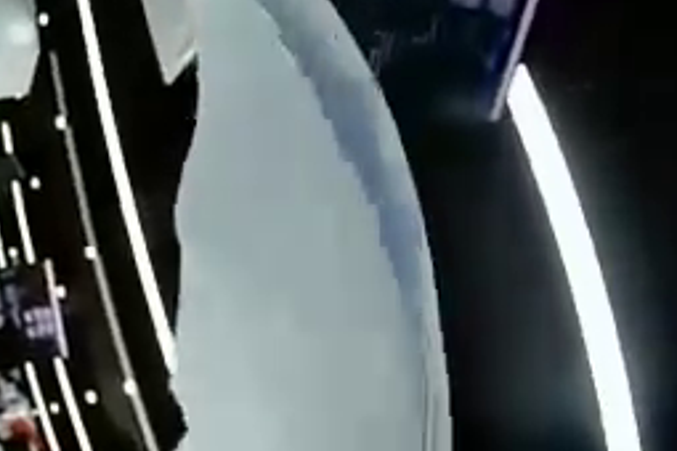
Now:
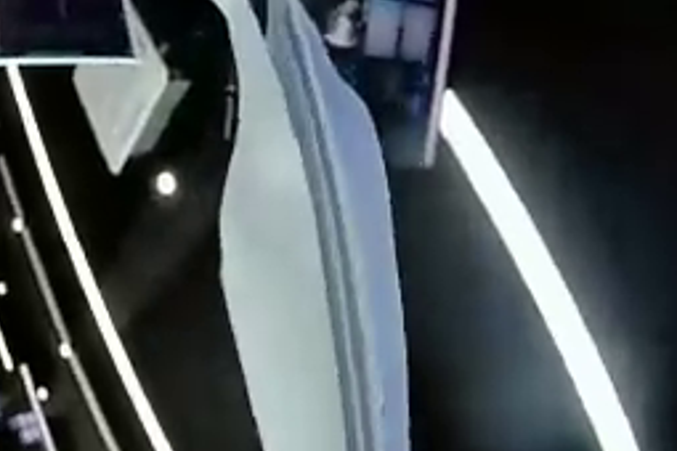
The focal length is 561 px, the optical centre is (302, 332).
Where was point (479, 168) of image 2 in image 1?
[535, 139]
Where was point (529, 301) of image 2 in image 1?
[560, 278]
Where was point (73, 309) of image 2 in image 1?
[103, 212]
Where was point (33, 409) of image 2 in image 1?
[50, 305]
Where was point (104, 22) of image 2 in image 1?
out of view
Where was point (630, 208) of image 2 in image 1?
[675, 207]
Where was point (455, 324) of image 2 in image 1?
[482, 287]
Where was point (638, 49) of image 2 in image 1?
out of view
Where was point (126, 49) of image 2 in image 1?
out of view
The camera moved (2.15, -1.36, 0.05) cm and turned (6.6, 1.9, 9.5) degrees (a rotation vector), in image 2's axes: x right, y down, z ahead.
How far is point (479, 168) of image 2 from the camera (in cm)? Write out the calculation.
In image 1: (535, 139)
Lens distortion: too large to triangulate
Estimated depth ≈ 173.7 cm
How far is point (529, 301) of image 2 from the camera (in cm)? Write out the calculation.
In image 1: (560, 278)
Lens distortion: too large to triangulate
Estimated depth ≈ 218.6 cm
